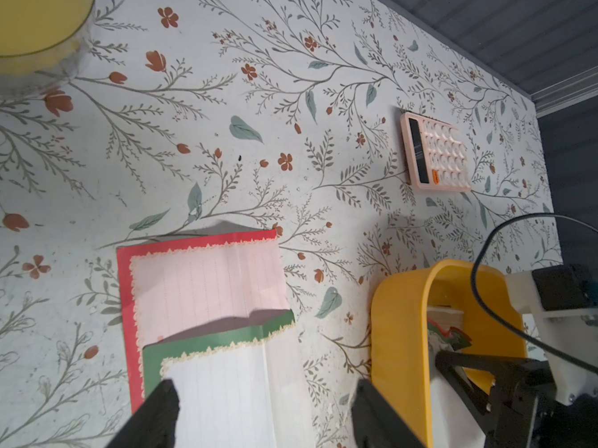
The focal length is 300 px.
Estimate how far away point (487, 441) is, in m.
0.23
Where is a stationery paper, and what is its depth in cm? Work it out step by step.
Location: (199, 281)
Opposite edges: (124, 329), (288, 309)
Apparent span = sqrt((288 - 124)^2 + (329 - 309)^2) = 165 px
Real span: about 12.0 cm
Depth = focal length * real span / apparent span = 300 * 12.0 / 165 = 21.8 cm
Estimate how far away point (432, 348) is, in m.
0.30
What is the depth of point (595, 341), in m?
0.21
